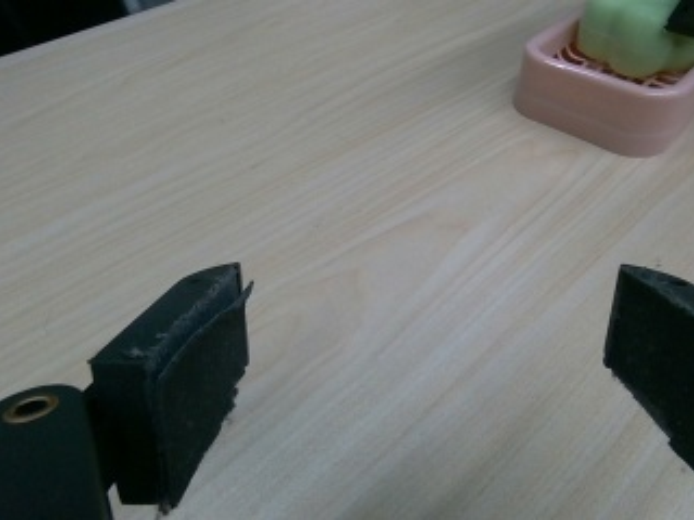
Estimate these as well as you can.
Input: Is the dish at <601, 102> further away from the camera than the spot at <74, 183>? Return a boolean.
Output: false
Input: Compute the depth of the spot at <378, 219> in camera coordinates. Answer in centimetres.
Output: approx. 21.7 cm
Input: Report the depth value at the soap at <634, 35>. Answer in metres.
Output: approx. 0.222 m
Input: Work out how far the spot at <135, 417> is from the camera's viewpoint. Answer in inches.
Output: approx. 2.7 in
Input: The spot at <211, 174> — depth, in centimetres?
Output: approx. 25.1 cm
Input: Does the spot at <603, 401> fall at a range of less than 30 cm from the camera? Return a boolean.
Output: true
